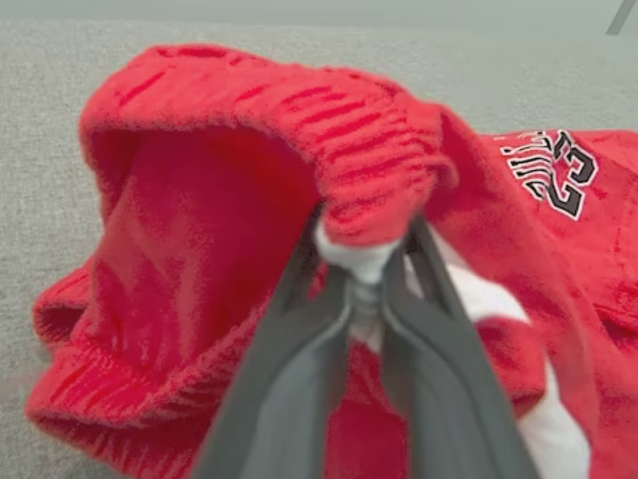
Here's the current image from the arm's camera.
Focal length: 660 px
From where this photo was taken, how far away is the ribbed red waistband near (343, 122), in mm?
About 91 mm.
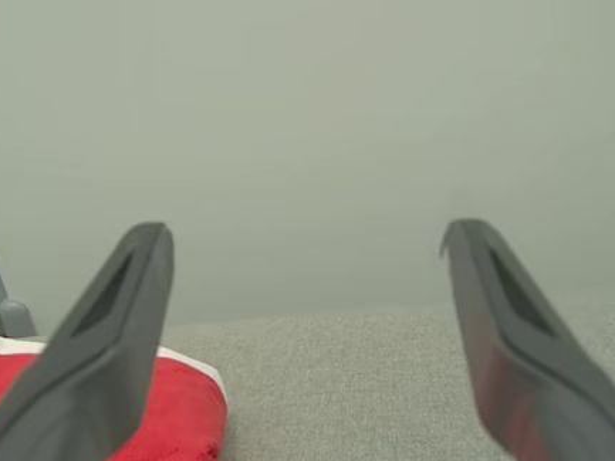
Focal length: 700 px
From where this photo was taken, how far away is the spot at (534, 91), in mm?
About 629 mm.
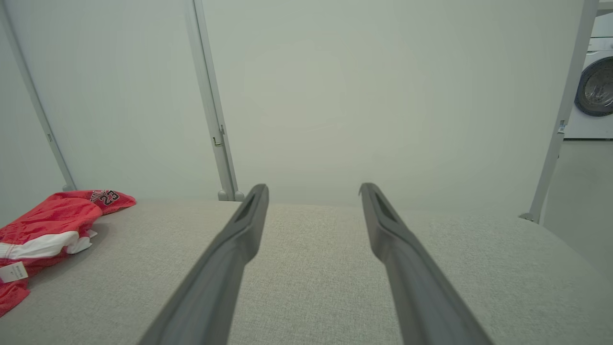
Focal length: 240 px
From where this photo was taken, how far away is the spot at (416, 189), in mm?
About 676 mm.
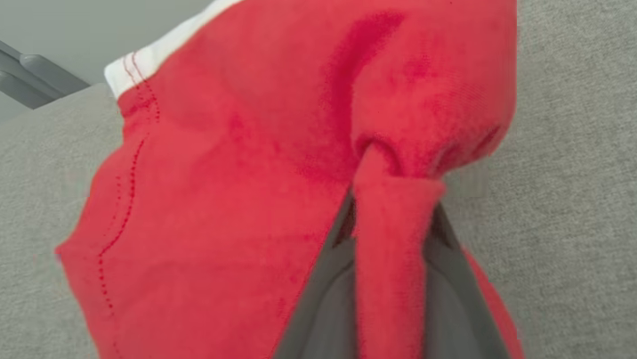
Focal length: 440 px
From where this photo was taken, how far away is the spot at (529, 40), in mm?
About 147 mm.
